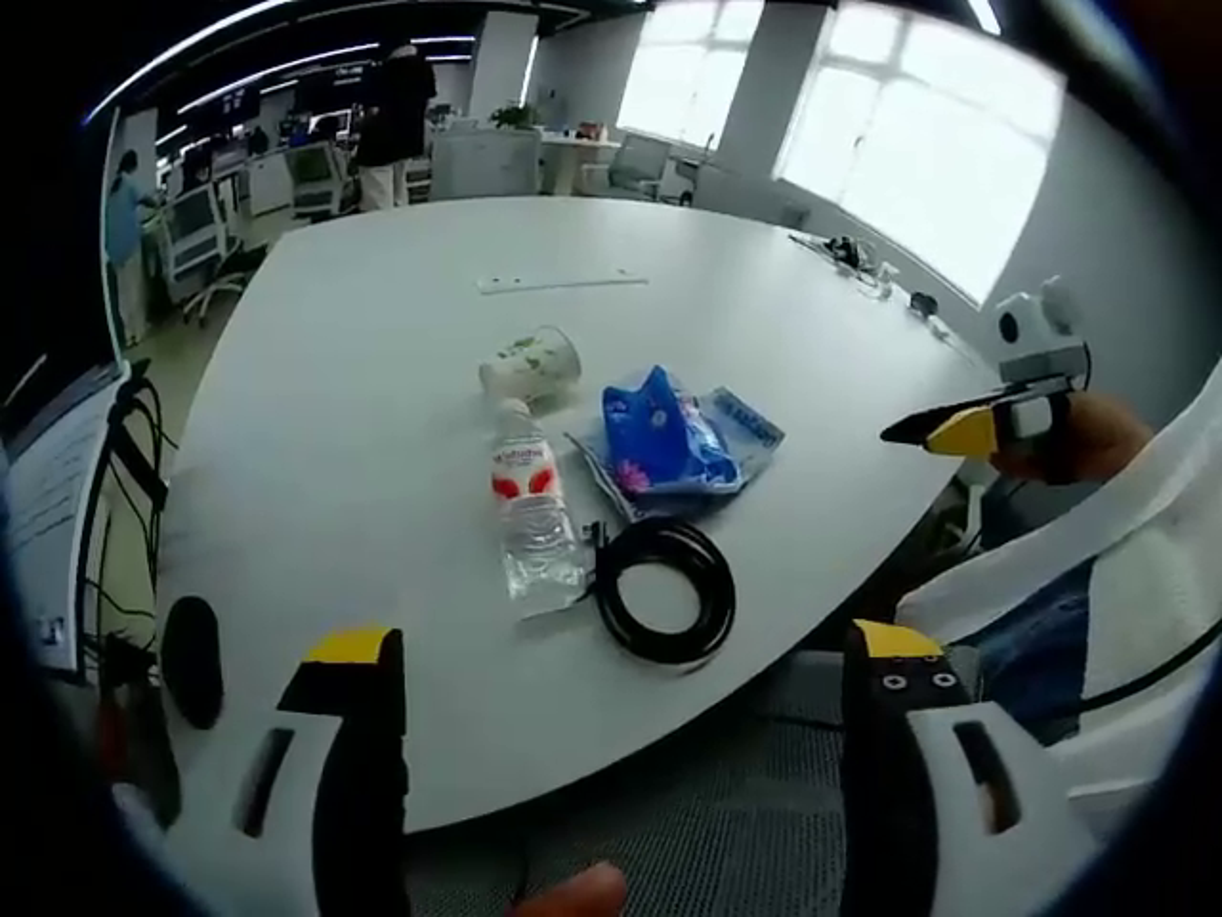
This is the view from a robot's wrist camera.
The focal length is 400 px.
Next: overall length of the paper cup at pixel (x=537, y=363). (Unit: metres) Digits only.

0.095

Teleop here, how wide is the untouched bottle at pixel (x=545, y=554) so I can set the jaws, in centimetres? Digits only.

4.4

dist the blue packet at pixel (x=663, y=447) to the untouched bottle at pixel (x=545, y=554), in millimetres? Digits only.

153

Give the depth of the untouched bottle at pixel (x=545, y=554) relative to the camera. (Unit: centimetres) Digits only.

25.1

